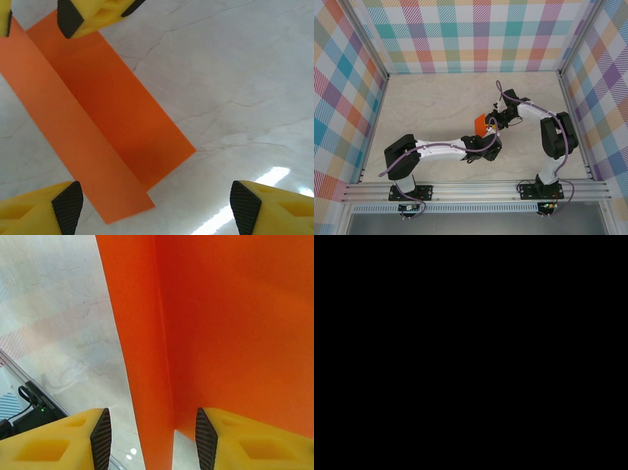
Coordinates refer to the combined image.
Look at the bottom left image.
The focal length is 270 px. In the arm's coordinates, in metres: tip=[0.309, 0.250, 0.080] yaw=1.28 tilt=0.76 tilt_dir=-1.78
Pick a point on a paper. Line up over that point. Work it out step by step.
Paper: at (241, 291)
Where the gripper would land: (249, 337)
Offset right in the picture ≈ -0.007 m
Offset up in the picture ≈ 0.024 m
Picture right, in the arm's axes = (cos(yaw), sin(yaw)) = (cos(1.28), sin(1.28)) = (0.287, 0.958)
Picture up, in the arm's axes = (-sin(yaw), cos(yaw)) = (-0.958, 0.287)
Move = offset right × picture right + offset up × picture up = -0.007 × (0.287, 0.958) + 0.024 × (-0.958, 0.287) = (-0.025, 0.000) m
New position = tip + move = (0.309, 0.250) + (-0.025, 0.000) = (0.284, 0.250) m
Length of the move = √((-0.025)² + 0.000²) = 0.025 m
Lined up before moving (within 0.02 m)? 0.025 ≥ 0.02, so no
